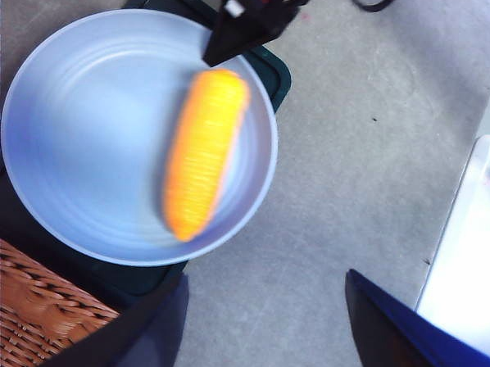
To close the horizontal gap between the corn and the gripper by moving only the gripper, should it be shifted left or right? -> left
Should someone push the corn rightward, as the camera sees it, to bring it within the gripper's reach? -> yes
